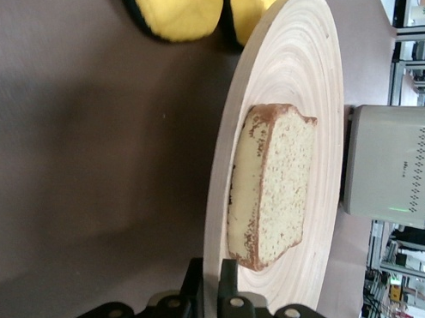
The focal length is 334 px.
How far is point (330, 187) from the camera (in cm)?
36.1
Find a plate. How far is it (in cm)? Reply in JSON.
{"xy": [317, 58], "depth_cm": 28.3}
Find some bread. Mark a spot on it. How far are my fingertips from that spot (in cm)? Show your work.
Where the fingertips would meet: at (212, 291), depth ~ 16.4 cm
Bread: at (275, 188), depth ~ 18.4 cm
Ahead = object depth - fingertip depth = 18.4 - 16.4 = 2.0 cm
Right of the fingertips ~ 3.3 cm
Down from the fingertips ~ -5.0 cm
Total distance = sqrt(ahead**2 + right**2 + down**2) = sqrt(2.0**2 + 3.3**2 + (-5.0)**2) = 6.3 cm
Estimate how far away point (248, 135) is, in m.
0.17
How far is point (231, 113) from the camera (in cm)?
15.2
